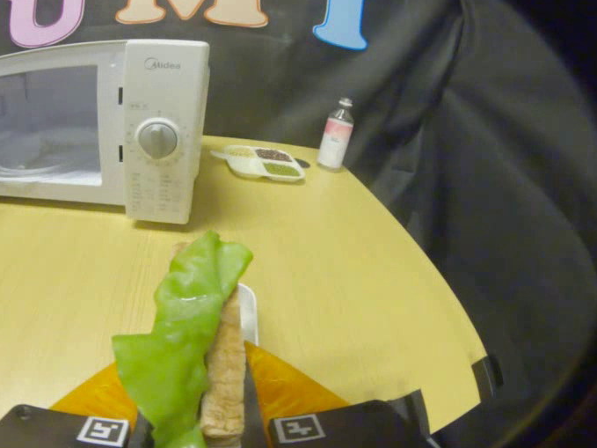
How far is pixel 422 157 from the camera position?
86.9 centimetres

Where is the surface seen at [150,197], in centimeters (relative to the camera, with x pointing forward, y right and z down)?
(28.8, -16.8, -3.6)

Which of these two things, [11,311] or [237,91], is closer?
[11,311]

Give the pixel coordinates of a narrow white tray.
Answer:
(249, 304)

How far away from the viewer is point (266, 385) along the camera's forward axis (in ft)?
0.31

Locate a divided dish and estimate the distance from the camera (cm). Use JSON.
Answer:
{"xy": [265, 163], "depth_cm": 55.8}

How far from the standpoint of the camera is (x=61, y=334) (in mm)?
154

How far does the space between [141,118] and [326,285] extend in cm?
29.0

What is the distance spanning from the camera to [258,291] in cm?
28.1

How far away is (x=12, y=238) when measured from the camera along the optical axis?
0.660 feet

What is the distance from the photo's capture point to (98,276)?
8.69 inches

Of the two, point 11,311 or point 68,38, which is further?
point 68,38

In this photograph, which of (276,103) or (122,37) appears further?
(276,103)

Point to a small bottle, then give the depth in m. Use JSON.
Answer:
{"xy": [336, 135], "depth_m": 0.598}

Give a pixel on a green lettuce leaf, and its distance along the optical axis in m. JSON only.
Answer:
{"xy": [185, 319], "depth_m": 0.092}

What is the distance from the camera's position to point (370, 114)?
0.75 meters

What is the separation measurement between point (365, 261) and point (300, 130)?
486 mm

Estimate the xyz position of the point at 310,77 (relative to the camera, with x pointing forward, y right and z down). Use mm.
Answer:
(632, 66, -415)

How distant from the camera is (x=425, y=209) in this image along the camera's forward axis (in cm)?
90.7

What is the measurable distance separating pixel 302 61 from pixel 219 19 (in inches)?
8.99

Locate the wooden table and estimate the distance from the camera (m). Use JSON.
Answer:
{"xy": [26, 293], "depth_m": 0.163}

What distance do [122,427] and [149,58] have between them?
300mm

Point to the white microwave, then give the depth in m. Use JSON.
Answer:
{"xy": [158, 135], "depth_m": 0.242}
